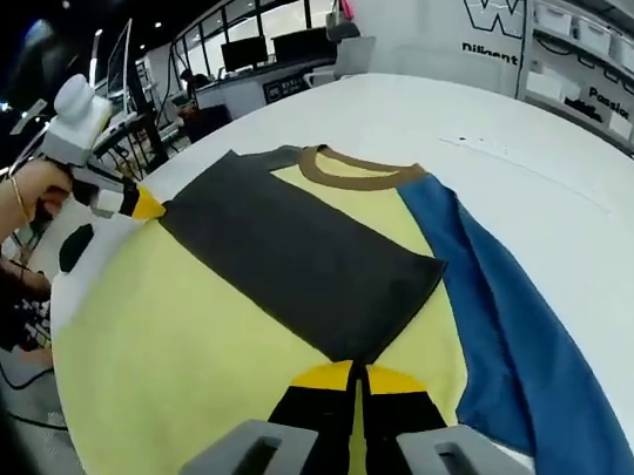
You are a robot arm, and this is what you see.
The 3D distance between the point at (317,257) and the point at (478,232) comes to 116 millimeters.
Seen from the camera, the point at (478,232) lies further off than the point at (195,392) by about 33 millimeters.
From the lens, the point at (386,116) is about 380 millimeters away.
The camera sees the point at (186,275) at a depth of 185 millimeters.
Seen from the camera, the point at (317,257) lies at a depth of 171 millimeters.
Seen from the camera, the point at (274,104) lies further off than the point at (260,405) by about 457 millimeters.
